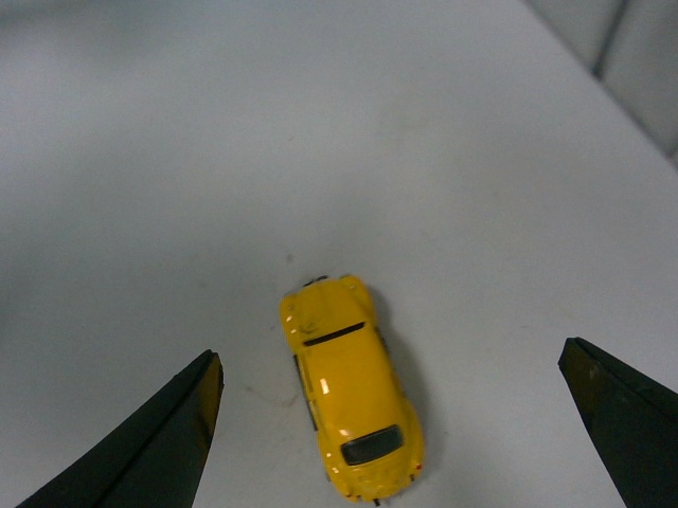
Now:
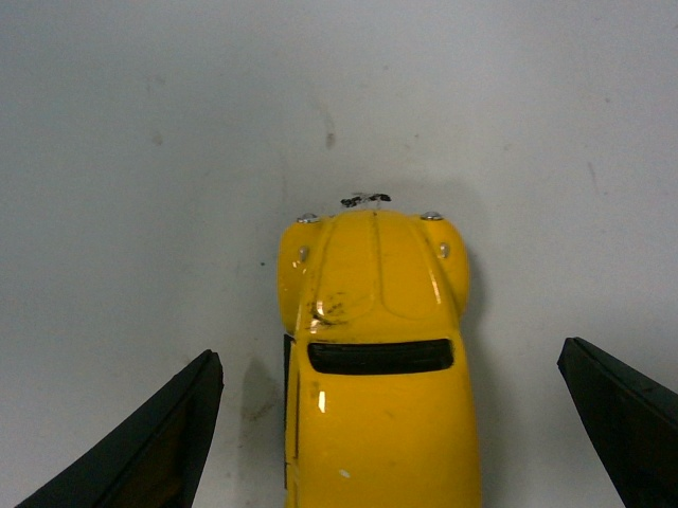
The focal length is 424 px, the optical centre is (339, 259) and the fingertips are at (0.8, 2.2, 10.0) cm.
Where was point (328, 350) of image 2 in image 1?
[311, 341]
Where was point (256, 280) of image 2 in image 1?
[271, 337]
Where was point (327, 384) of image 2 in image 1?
[313, 349]
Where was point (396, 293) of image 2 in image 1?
[335, 310]
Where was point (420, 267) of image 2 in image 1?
[343, 297]
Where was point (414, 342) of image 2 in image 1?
[349, 327]
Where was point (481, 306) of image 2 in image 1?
[388, 313]
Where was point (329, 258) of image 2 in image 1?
[302, 305]
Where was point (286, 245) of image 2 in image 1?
[282, 308]
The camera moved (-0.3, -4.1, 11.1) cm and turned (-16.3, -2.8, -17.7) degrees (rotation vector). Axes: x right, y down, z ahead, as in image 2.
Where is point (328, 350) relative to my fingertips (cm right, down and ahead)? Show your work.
Match in image 1: (311, 341)
Lens distortion: small
Without the rotation = (311, 341) rotated by (16.3, 2.8, 17.7) degrees = (327, 212)
Parallax in y = 212 - 350 = -138 px
Pixels from centre = 212 - 259 = -47 px
Depth = (focal length * move down - pixels from centre * move ahead) / parallax = (424 * (-4.1) - (-47) * 11.1) / (-138) = (-1738.4 - (-521.7)) / (-138) = -1216.7 / (-138) = 8.8 cm
Right of the camera = (x - centre x) * depth / focal length = (328 - 339) * 8.8 / 424 = -0.2 cm
Down from the camera = (y - centre y) * depth / focal length = (350 - 259) * 8.8 / 424 = 1.9 cm
Offset = (right, down, depth) - fingertips = (-0.2, 1.9, 8.8) - (0.8, 2.2, 10.0) = (-1.0, -0.3, -1.2) cm
Between the fingers? yes
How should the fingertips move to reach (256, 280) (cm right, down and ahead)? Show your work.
Match in image 1: (271, 337)
Lens distortion: small
Without the rotation = (271, 337) rotated by (16.3, 2.8, 17.7) degrees = (290, 196)
Parallax in y = 196 - 280 = -84 px
Pixels from centre = 196 - 259 = -63 px
Depth = (focal length * move down - pixels from centre * move ahead) / parallax = (424 * (-4.1) - (-63) * 11.1) / (-84) = (-1738.4 - (-699.3)) / (-84) = -1039.1 / (-84) = 12.4 cm
Right of the camera = (x - centre x) * depth / focal length = (256 - 339) * 12.4 / 424 = -2.4 cm
Down from the camera = (y - centre y) * depth / focal length = (280 - 259) * 12.4 / 424 = 0.6 cm
Offset = (right, down, depth) - fingertips = (-2.4, 0.6, 12.4) - (0.8, 2.2, 10.0) = (-3.2, -1.6, 2.4) cm
Between the fingers? no
